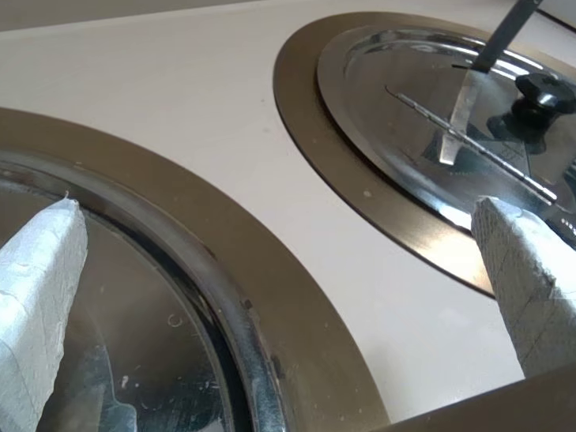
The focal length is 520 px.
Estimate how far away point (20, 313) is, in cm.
9.7
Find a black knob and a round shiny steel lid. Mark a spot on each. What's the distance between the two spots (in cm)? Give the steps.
Black knob: pixel (546, 102), depth ≈ 31.0 cm
Round shiny steel lid: pixel (570, 163), depth ≈ 29.8 cm
Difference across the image ≈ 4.0 cm
Depth difference = 31.0 - 29.8 = 1.2 cm
Straight-line distance = √(difference across the image² + depth difference²) = √(4.0² + 1.2²) = 4.2 cm
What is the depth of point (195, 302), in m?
0.18
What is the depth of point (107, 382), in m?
0.15
